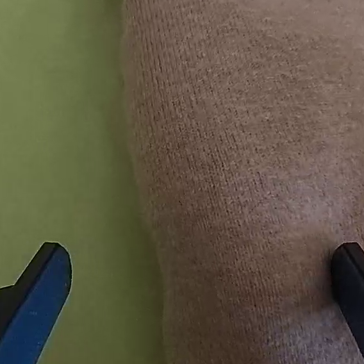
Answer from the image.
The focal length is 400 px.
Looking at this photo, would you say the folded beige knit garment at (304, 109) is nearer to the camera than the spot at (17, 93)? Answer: yes
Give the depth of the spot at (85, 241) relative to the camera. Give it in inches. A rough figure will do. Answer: I'd estimate 7 inches.
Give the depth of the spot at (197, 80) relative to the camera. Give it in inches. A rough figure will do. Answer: It's 5 inches away.
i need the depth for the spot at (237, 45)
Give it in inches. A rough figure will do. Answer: That's 5 inches.
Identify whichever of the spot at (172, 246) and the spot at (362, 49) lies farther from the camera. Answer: It's the spot at (362, 49).
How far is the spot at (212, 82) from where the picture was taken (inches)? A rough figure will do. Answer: Roughly 5 inches from the viewpoint.
